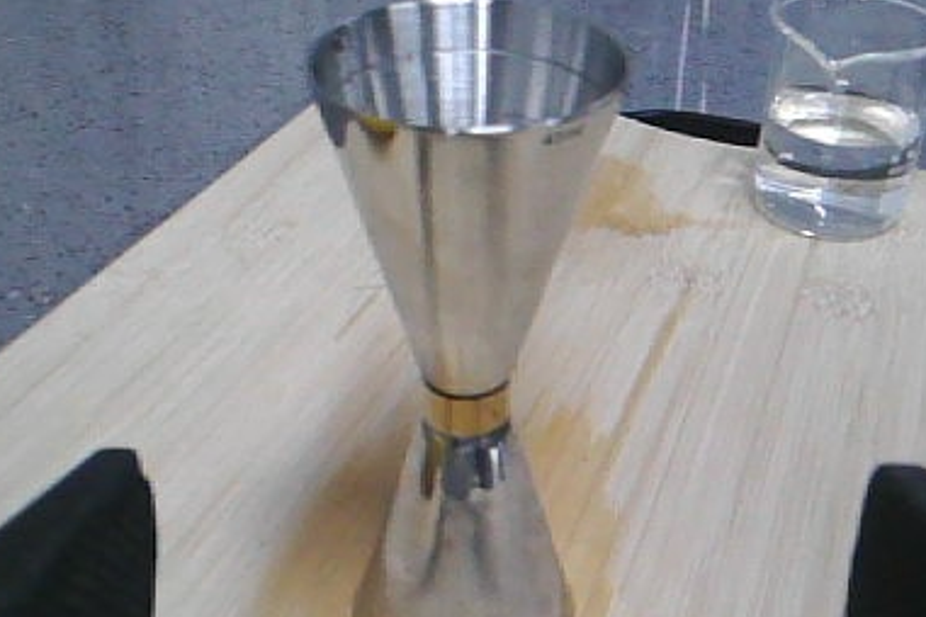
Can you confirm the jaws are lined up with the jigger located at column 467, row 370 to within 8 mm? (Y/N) N
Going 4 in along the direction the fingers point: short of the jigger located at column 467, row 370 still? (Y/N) N
